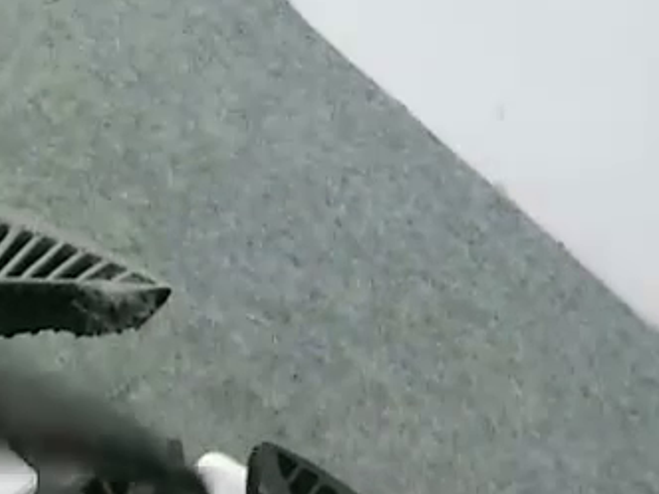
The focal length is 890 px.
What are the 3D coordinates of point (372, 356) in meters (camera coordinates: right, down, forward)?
(0.020, 0.051, 0.413)

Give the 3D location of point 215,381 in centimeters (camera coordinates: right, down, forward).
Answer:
(-4.9, 5.8, 37.8)

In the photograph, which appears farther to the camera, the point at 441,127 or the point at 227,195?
the point at 441,127

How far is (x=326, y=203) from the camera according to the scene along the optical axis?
17.93 inches

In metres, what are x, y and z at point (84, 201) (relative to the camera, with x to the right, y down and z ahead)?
(-0.112, -0.021, 0.405)

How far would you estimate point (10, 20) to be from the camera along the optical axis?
453 millimetres

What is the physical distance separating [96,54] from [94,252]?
12.71 inches

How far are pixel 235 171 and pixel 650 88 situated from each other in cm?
20.8

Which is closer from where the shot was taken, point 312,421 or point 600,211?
point 312,421

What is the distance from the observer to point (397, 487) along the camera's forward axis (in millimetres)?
380

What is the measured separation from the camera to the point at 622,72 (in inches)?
18.11

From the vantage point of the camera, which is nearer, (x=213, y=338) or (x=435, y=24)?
(x=213, y=338)

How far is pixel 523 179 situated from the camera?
1.705 feet

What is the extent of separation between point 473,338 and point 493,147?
13.0 cm

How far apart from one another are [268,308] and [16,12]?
0.665 ft

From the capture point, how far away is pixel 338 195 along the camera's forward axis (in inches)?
18.17

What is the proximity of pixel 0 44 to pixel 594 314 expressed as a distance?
1.090 ft

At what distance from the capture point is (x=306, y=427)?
15.00 inches

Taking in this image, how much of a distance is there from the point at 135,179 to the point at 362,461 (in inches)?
6.63

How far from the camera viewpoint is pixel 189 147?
0.45 m

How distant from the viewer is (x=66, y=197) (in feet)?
1.32
